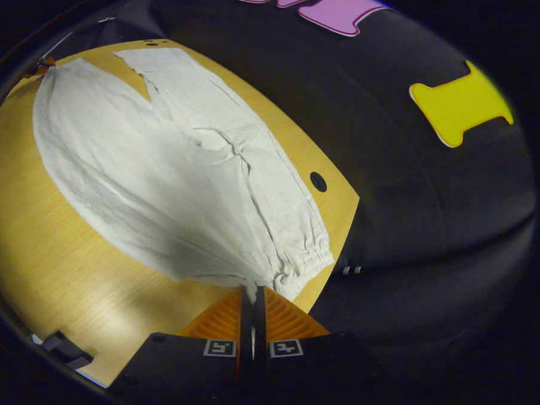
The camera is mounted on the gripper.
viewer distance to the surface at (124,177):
16.7 centimetres.
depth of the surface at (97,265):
12.1 centimetres.
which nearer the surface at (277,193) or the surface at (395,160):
The surface at (277,193).
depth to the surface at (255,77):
42.9 centimetres.
